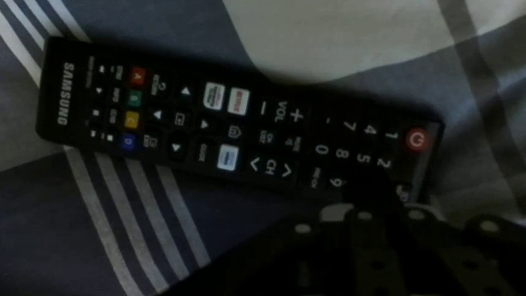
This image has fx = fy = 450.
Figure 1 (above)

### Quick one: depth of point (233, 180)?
0.187 m

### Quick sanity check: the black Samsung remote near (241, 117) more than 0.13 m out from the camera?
yes

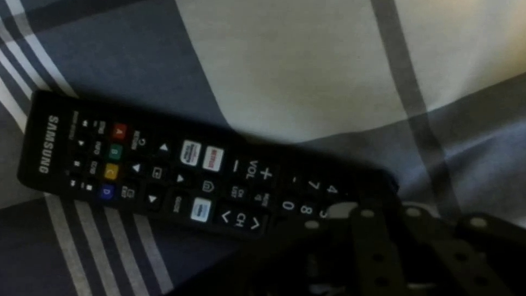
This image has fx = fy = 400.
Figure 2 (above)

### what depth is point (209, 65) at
0.170 m

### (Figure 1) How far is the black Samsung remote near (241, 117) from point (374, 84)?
0.055 m

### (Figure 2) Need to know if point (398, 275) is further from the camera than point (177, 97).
no

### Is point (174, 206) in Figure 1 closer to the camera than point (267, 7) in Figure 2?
no

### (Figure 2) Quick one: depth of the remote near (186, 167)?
0.178 m

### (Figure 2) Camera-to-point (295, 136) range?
0.175 m

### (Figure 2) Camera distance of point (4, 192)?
0.189 m

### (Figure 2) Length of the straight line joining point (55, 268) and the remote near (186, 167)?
0.074 m

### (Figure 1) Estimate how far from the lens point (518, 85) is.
0.168 m

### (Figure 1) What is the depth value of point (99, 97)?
0.184 m

